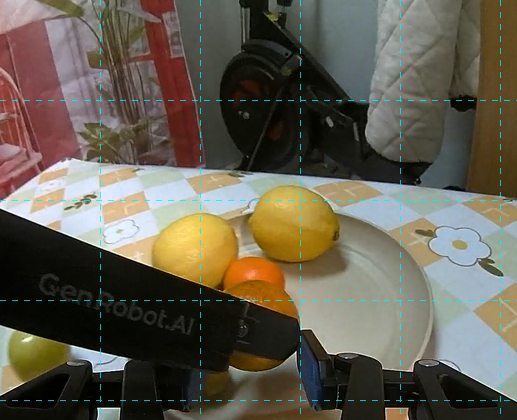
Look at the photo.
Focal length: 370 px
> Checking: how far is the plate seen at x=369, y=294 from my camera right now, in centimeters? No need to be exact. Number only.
24
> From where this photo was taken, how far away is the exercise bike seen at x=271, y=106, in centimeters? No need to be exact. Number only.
122
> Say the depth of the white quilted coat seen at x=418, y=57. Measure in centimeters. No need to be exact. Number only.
58
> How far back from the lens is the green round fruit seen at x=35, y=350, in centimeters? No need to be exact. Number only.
19
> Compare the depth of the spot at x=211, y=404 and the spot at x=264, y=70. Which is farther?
spot at x=264, y=70
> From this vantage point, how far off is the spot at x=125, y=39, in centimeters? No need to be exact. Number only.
92
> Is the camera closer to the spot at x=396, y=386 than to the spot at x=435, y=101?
yes
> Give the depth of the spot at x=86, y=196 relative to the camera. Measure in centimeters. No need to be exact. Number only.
46
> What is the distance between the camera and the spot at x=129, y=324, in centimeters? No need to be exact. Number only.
7
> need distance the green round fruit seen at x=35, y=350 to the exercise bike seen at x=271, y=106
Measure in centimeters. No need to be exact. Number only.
114
